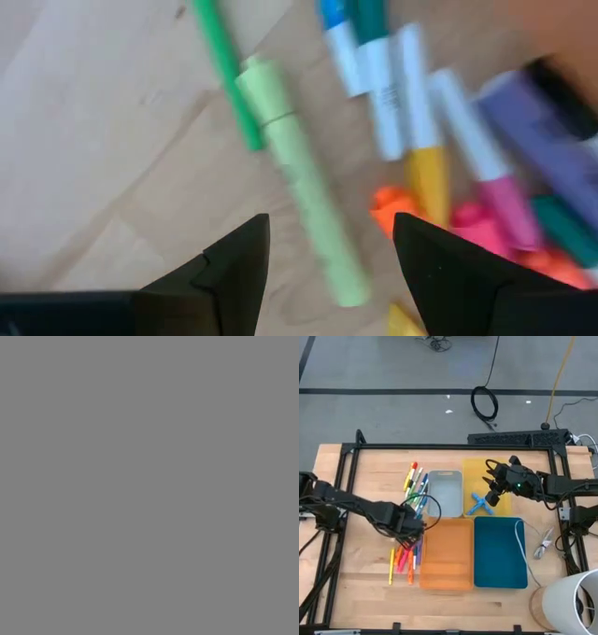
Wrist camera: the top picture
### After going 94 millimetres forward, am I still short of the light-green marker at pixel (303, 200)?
nope

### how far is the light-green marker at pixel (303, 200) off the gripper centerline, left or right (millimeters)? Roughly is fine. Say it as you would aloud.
left: nine millimetres

